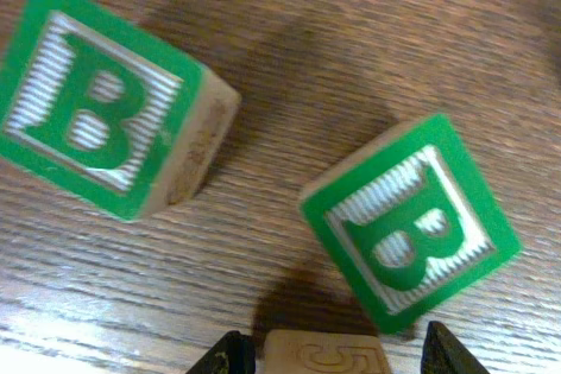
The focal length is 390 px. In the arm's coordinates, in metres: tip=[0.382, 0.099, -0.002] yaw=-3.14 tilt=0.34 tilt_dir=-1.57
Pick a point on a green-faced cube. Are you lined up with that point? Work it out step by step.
Green-faced cube: pixel (107, 114)
Where the gripper would land: (319, 350)
Error right in the picture ≈ -0.036 m
Error up in the picture ≈ 0.053 m
Picture right, in the arm's axes = (cos(yaw), sin(yaw)) = (cos(-3.14), sin(-3.14)) = (-1.000, -0.002)
Picture up, in the arm's axes = (-sin(yaw), cos(yaw)) = (0.002, -1.000)
Move = error right × picture right + error up × picture up = -0.036 × (-1.000, -0.002) + 0.053 × (0.002, -1.000) = (0.036, -0.053) m
New position = tip + move = (0.382, 0.099) + (0.036, -0.053) = (0.418, 0.046) m
Length of the move = √(0.036² + (-0.053)²) = 0.064 m
Lined up (within 0.02 m)? 0.064 ≥ 0.02, so no
